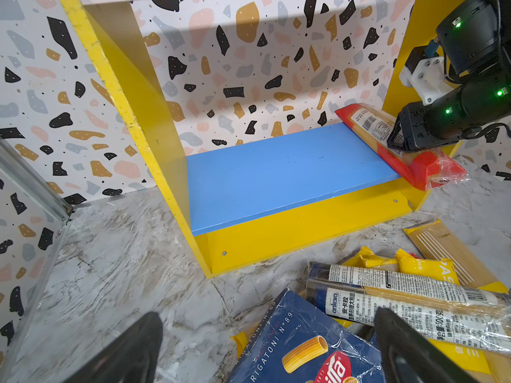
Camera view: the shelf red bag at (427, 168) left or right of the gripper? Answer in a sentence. Relative to the end effector, the shelf red bag at (427, 168) falls on the right.
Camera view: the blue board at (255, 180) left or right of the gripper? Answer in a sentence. Relative to the end effector, the blue board at (255, 180) falls on the left.
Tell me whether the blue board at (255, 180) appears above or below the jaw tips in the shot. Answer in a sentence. In the shot, the blue board at (255, 180) is above the jaw tips.
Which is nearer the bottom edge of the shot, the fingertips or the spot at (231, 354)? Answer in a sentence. The spot at (231, 354) is nearer the bottom of the shot than the fingertips.
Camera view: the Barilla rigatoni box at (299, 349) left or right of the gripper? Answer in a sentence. Relative to the end effector, the Barilla rigatoni box at (299, 349) falls on the right.
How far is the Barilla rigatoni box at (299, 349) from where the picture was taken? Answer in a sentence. From where the picture was taken, the Barilla rigatoni box at (299, 349) is about 273 mm away.
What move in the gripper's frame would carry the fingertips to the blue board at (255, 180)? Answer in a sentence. Using the gripper's own axes, the move from the fingertips to the blue board at (255, 180) is 22 mm to the left, 59 mm down and 317 mm forward.
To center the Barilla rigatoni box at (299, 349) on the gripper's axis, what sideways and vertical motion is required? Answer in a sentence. To line the gripper up with the Barilla rigatoni box at (299, 349) in its own frame, it should move 41 mm to the right and 190 mm down.
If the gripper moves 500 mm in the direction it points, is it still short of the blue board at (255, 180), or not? No.
